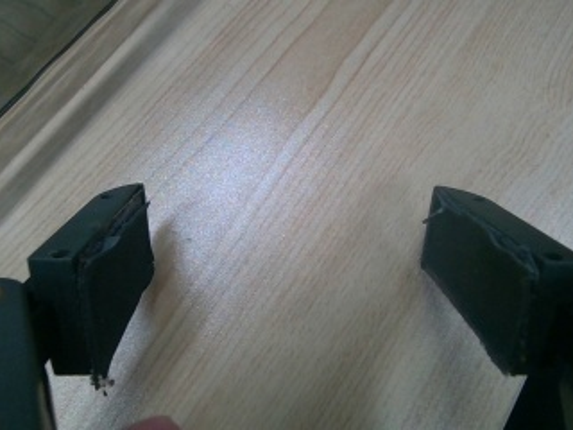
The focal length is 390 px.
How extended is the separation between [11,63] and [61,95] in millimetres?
16

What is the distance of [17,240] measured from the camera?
0.348ft

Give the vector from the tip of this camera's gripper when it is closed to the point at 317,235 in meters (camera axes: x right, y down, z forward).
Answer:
(0.006, 0.004, 0.001)

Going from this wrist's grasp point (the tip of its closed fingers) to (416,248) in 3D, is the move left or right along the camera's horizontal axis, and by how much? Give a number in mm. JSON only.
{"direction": "right", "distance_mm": 34}

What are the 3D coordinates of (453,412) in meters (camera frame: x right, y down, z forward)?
(0.043, 0.051, 0.103)

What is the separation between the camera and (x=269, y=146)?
0.12m

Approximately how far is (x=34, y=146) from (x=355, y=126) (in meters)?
0.10

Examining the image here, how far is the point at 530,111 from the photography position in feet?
0.42

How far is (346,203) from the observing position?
0.12 metres

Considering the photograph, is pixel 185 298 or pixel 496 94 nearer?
pixel 185 298

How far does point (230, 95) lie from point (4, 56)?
2.54 inches

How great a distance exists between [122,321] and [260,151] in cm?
6.3

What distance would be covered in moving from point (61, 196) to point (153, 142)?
31 millimetres

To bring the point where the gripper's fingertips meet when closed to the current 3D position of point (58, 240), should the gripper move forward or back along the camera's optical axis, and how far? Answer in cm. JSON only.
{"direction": "back", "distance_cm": 4.3}

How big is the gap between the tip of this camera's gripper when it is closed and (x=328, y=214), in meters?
0.01

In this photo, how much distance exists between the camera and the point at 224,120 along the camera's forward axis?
4.78 inches

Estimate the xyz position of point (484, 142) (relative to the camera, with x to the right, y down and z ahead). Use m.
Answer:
(0.062, -0.023, 0.125)

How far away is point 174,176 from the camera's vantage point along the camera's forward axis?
0.377 feet

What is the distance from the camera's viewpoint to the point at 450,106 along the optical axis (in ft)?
0.42

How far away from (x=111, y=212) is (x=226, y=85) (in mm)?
63

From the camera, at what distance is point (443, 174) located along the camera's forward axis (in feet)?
0.40

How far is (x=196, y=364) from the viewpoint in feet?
0.33

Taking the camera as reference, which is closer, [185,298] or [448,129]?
[185,298]

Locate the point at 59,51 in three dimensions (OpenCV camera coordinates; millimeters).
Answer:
(-73, -53, 120)

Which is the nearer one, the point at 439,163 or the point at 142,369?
the point at 142,369
